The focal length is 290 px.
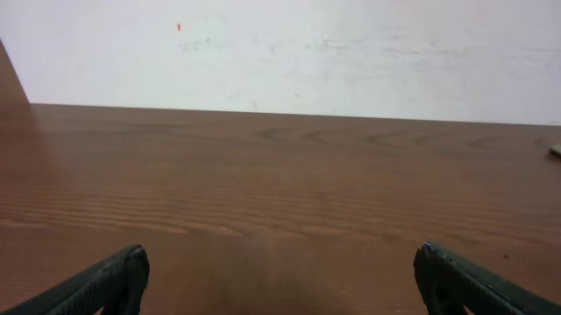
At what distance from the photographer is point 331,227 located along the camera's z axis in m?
0.334

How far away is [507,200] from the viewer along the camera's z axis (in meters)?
0.387

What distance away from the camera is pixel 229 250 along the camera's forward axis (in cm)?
30.0

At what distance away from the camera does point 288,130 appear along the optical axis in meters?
0.541

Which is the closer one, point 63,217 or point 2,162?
point 63,217

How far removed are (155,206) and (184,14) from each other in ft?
1.173

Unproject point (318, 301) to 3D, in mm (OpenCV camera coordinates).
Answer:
(33, 130, 256)

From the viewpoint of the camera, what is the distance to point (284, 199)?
14.67 inches

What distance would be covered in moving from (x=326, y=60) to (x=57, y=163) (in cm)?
48.3

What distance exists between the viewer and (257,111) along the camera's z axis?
1.986ft

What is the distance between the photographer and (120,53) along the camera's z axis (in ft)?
1.810

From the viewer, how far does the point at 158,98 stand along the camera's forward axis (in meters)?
0.596

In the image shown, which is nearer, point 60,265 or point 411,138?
point 60,265

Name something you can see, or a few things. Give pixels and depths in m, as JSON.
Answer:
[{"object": "white wall", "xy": [280, 44], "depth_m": 0.533}]

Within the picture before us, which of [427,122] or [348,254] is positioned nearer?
[348,254]

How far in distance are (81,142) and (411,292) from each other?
1.757ft

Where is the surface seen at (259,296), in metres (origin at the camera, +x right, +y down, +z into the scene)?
(-0.020, 0.126, 0.258)

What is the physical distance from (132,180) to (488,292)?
420mm
